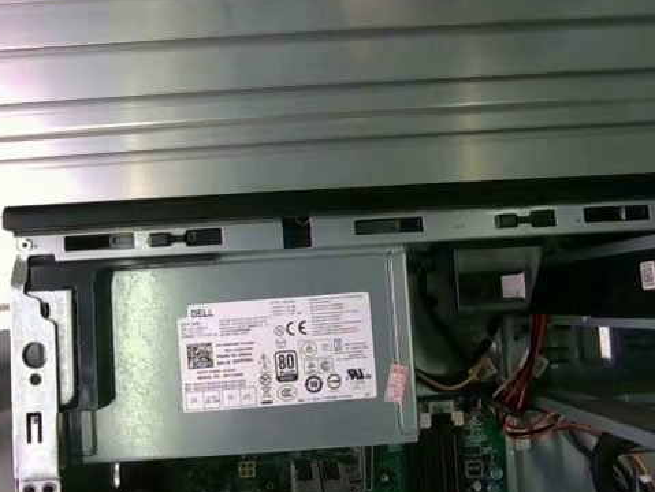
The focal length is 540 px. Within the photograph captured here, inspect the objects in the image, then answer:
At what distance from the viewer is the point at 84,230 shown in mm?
201

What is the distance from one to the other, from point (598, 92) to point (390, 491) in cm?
31.9

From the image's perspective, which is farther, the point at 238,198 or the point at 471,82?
the point at 471,82

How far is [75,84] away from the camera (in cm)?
37.5

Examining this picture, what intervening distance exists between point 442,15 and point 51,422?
14.54 inches

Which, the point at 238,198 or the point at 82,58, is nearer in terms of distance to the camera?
the point at 238,198

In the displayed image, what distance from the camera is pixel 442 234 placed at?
8.51 inches

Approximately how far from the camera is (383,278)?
22.0 centimetres

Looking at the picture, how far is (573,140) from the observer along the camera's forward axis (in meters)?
0.408

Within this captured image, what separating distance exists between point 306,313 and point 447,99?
0.246 metres

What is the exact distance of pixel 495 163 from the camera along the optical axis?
39.9 cm

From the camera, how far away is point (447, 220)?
0.216 m

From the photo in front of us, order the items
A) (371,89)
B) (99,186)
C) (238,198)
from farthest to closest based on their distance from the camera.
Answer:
(371,89)
(99,186)
(238,198)

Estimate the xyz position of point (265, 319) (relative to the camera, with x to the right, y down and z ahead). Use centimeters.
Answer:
(-2.5, 2.9, 21.4)

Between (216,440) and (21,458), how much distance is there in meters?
0.072

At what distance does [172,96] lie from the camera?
381mm

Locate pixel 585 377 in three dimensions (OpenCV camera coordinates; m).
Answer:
(0.172, 0.089, 0.369)

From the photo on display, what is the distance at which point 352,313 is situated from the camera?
8.56 inches

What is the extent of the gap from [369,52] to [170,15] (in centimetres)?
14.6

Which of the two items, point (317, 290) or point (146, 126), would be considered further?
point (146, 126)

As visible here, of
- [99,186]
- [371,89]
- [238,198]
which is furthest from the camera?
[371,89]

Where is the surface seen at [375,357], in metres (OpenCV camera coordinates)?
(0.019, 0.045, 0.216)

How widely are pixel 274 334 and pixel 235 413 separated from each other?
0.114 feet
